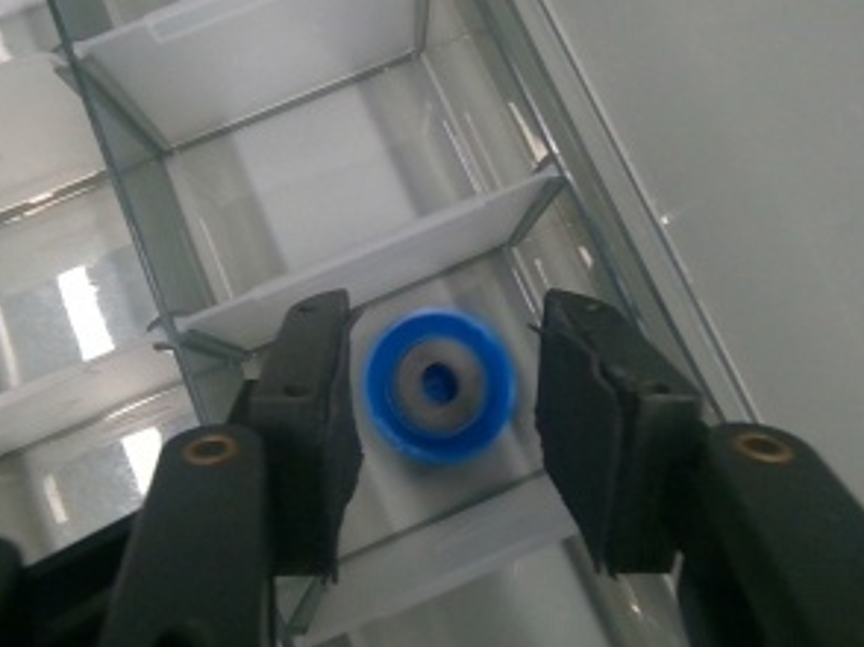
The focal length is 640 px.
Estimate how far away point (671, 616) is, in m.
0.12
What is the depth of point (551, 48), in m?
0.14
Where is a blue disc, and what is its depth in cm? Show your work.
Pixel: (439, 377)
Endpoints: (384, 332), (493, 440)
Size in pixels = √((493 - 384)² + (440 - 332)²) = 153 px
Physical size ≈ 2.3 cm
Depth = focal length · physical size / size in pixels = 640 · 2.3 / 153 = 9.6 cm
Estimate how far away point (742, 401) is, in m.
0.13
